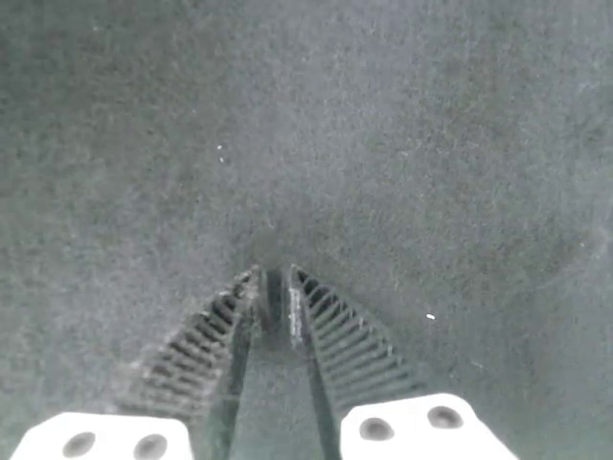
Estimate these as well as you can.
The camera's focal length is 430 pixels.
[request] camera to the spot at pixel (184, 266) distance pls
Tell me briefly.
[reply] The depth is 121 mm.
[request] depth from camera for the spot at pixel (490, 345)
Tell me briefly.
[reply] It's roughly 136 mm from the lens.
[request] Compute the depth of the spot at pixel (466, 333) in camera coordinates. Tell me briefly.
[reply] Depth: 135 mm.
